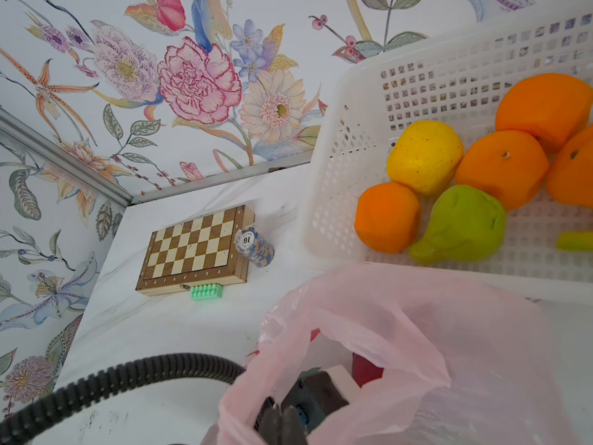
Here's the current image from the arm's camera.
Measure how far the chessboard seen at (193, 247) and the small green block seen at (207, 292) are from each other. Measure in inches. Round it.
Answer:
The chessboard seen at (193, 247) and the small green block seen at (207, 292) sit about 3in from each other.
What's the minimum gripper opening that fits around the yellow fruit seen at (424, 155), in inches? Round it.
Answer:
In reality, the yellow fruit seen at (424, 155) is 3in wide.
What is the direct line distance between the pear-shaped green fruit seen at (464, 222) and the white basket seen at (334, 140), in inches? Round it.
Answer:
The distance of the pear-shaped green fruit seen at (464, 222) from the white basket seen at (334, 140) is about 7in.
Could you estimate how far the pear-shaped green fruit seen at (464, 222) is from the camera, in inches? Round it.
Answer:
In camera coordinates, the pear-shaped green fruit seen at (464, 222) has a depth of 11in.
